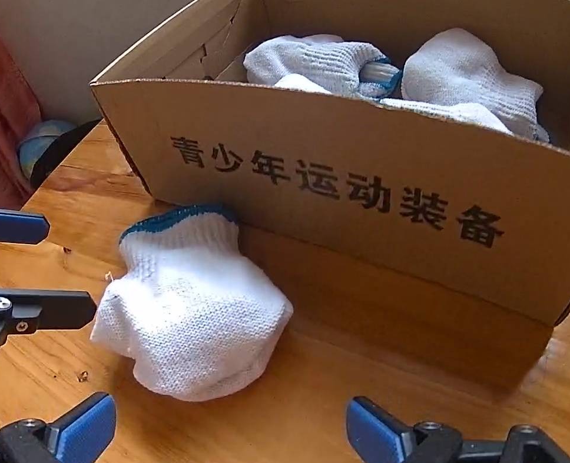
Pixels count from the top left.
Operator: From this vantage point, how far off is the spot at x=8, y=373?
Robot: approx. 0.243 metres
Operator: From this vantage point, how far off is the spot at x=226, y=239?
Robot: approx. 0.248 metres
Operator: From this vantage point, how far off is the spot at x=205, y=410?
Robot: approx. 0.211 metres
